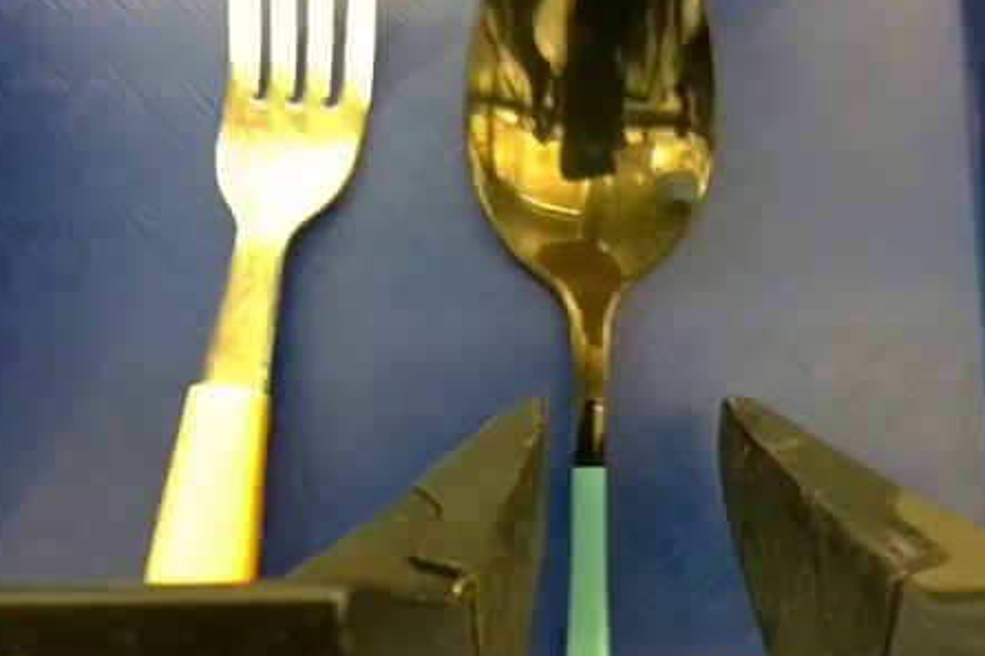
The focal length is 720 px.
Along the horizontal axis, is the fork @ x=277, y=164 left of the end effector?
(A) Yes
(B) No
(A) Yes

Tell me the move, in the camera's own directions (left/right, up/down, forward/back), that brings the fork @ x=277, y=164 to where the teal-handled spoon @ x=590, y=120 is.
(A) 5.5 cm left, 0.7 cm up, 0.1 cm back
(B) 5.5 cm right, 0.7 cm up, 0.1 cm back
(B) 5.5 cm right, 0.7 cm up, 0.1 cm back

